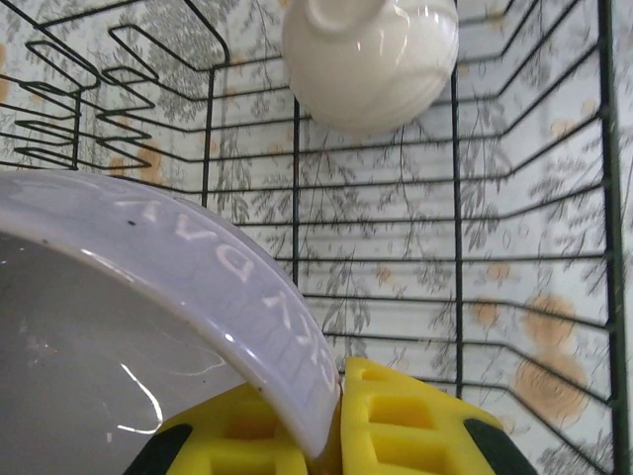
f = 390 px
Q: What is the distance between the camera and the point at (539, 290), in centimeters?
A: Approximately 24.2 cm.
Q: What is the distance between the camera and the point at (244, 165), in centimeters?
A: Approximately 32.0 cm.
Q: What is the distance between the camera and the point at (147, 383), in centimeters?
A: Approximately 12.9 cm.
